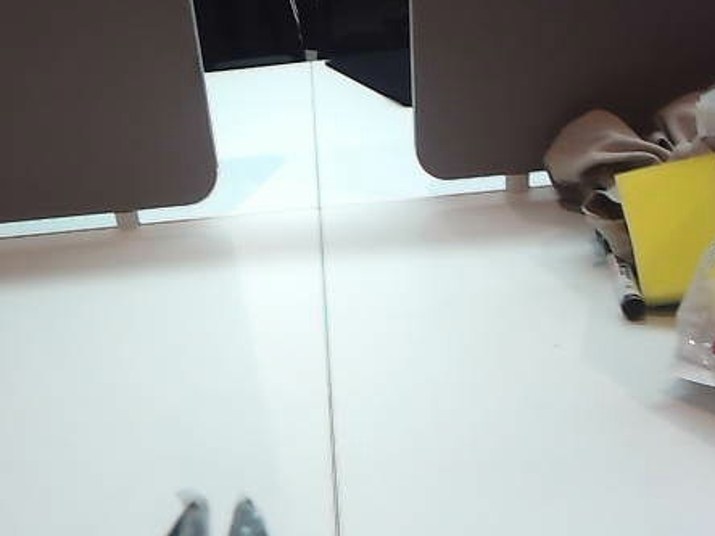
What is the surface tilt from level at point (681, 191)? Around 45°
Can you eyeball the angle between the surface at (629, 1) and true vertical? Around 3°
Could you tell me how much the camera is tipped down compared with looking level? Around 28°
